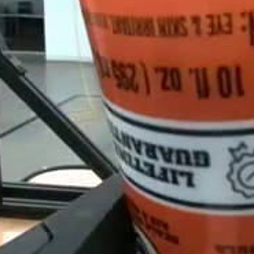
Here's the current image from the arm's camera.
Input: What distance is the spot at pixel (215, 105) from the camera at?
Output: 6.2 cm
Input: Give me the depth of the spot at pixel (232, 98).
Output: 6.1 cm
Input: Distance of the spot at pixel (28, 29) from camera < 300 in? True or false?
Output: true
